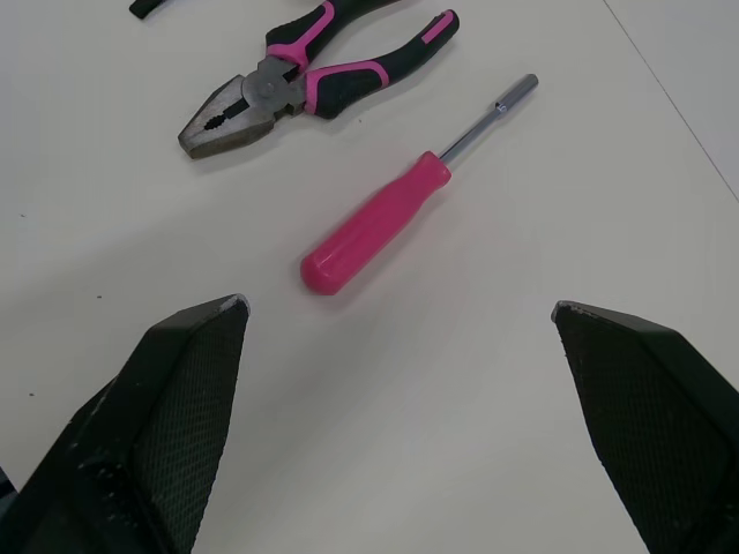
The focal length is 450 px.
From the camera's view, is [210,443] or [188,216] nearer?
[210,443]

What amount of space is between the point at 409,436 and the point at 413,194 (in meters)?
0.109

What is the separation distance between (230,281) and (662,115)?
0.910 ft

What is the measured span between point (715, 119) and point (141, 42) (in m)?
0.340

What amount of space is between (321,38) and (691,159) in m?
0.238

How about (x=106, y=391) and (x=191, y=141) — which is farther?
(x=191, y=141)

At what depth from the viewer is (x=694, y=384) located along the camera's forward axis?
0.209ft

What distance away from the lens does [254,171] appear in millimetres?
203

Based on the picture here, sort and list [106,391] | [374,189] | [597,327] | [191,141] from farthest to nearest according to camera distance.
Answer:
[374,189] > [191,141] > [597,327] > [106,391]

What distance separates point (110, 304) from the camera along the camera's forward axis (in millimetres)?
180

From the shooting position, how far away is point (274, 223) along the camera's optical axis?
0.202m

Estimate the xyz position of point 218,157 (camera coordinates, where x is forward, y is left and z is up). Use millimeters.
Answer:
(200, 68, 54)

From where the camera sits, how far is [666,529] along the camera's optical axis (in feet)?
0.218

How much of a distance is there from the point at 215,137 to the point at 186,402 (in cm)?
15.4

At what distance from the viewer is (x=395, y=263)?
21.3 centimetres

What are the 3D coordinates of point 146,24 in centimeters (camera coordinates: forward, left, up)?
(20.0, 10.1, 11.4)

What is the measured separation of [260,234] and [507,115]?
0.148 meters

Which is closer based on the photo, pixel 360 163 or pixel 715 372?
pixel 715 372

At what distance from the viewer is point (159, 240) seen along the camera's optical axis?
188 millimetres

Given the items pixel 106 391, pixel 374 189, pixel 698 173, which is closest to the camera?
pixel 106 391

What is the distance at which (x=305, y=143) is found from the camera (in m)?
0.212

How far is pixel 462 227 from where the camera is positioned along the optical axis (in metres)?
0.226

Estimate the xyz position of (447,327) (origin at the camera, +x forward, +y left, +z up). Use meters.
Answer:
(0.215, -0.036, -0.023)
